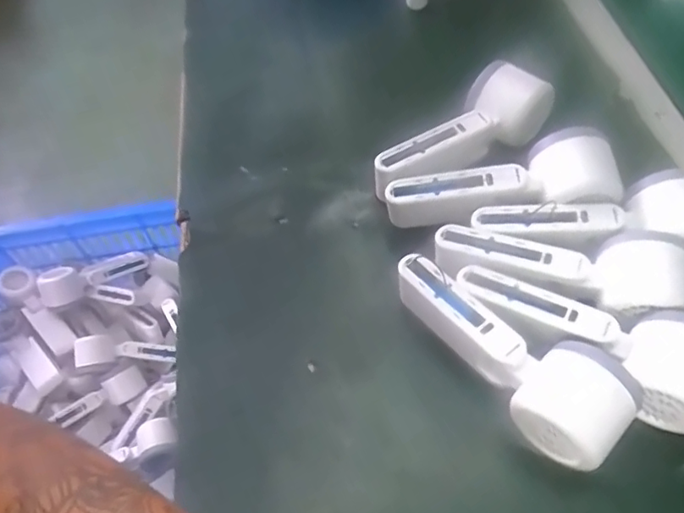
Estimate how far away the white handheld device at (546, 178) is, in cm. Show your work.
Edges: (384, 192), (615, 163)
Real size ≈ 17.2 cm
Apparent size = √((615 - 384)² + (192 - 163)²) = 233 px
Focal length ≈ 580 px
Depth = focal length · real size / apparent size = 580 · 17.2 / 233 = 42.8 cm
